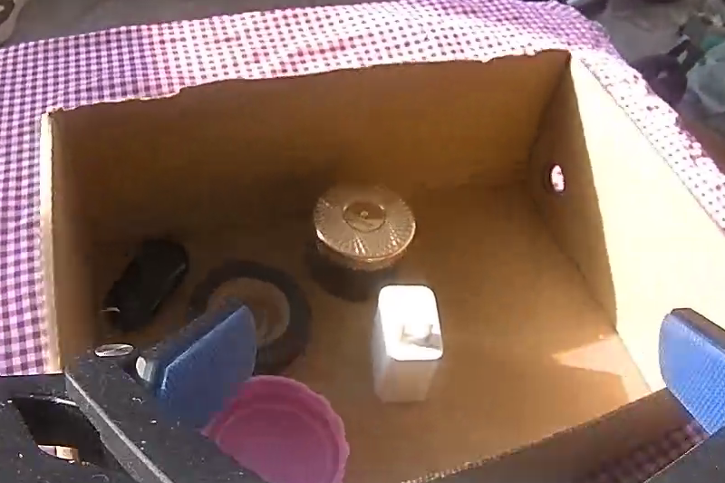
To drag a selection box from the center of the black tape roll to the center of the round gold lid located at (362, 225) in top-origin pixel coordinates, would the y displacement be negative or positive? negative
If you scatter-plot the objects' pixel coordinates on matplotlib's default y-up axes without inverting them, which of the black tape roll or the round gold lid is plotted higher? the black tape roll
